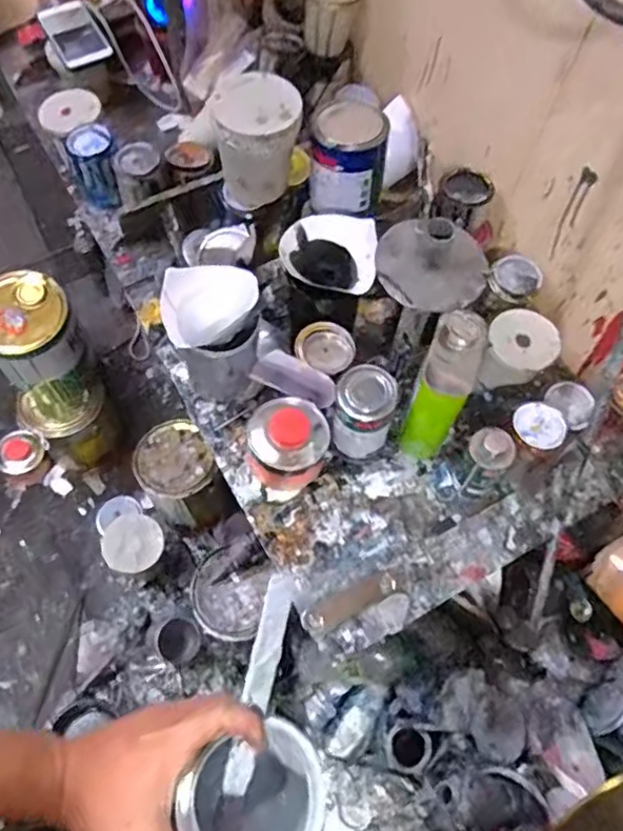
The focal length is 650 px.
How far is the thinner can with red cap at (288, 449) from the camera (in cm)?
81.9
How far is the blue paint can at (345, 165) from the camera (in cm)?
88.2
